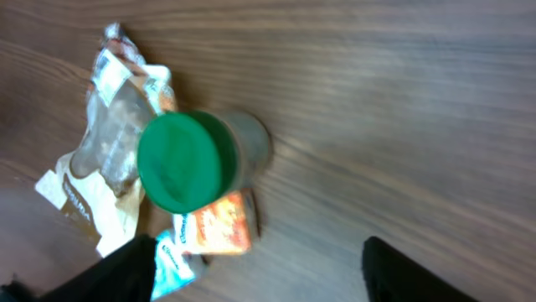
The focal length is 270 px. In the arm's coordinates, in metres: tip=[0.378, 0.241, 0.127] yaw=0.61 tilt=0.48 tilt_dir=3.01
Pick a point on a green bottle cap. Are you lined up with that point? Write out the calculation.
Green bottle cap: pixel (187, 149)
Spot straight below the gripper: (325, 175)
Gap right in the picture ≈ -0.069 m
Gap up in the picture ≈ 0.026 m
Picture right, in the arm's axes = (cos(yaw), sin(yaw)) = (cos(0.61), sin(0.61)) = (0.820, 0.573)
Picture up, in the arm's axes = (-sin(yaw), cos(yaw)) = (-0.573, 0.820)
Move = gap right × picture right + gap up × picture up = -0.069 × (0.820, 0.573) + 0.026 × (-0.573, 0.820) = (-0.071, -0.018) m
New position = tip + move = (0.378, 0.241) + (-0.071, -0.018) = (0.307, 0.223) m
Length of the move = √((-0.071)² + (-0.018)²) = 0.073 m
Lined up (within 0.02 m)? 0.073 ≥ 0.02, so no
